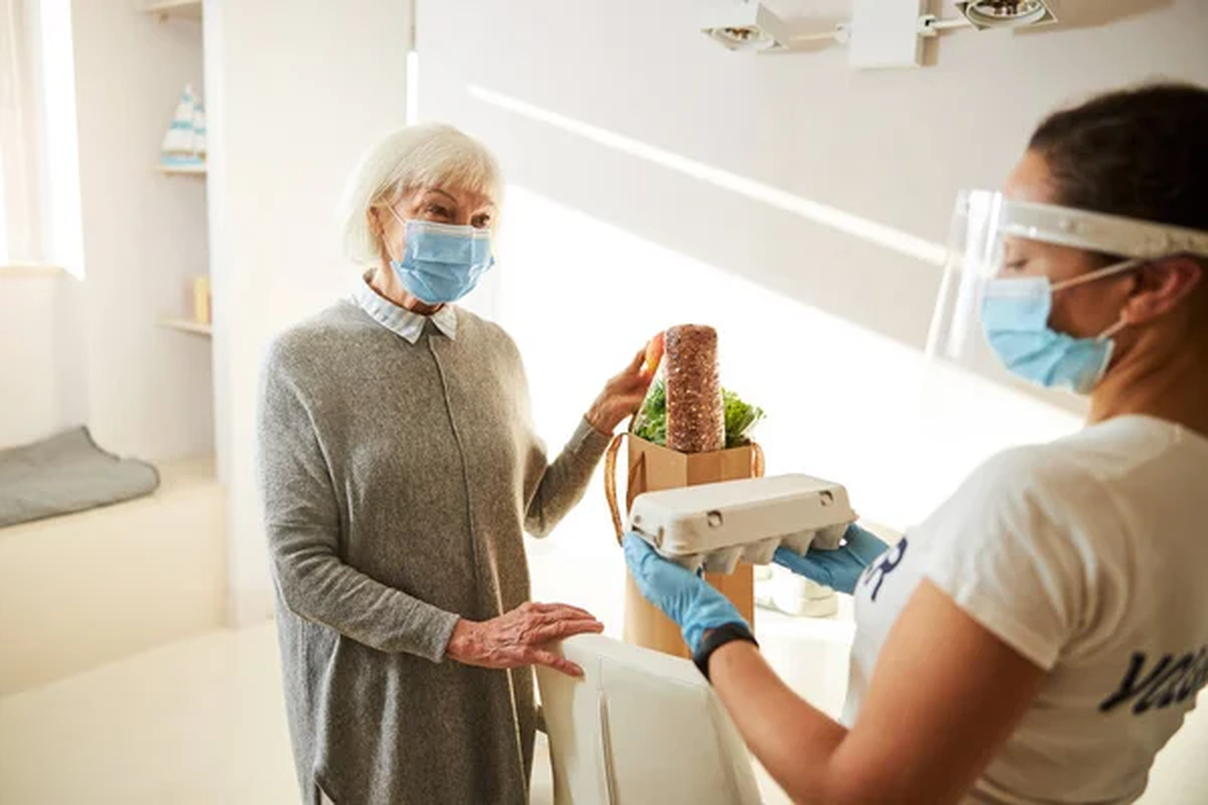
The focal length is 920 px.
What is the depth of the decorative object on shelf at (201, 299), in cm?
322.3
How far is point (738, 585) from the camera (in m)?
1.541
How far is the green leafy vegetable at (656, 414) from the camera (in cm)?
160.5
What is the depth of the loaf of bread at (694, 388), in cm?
149.4
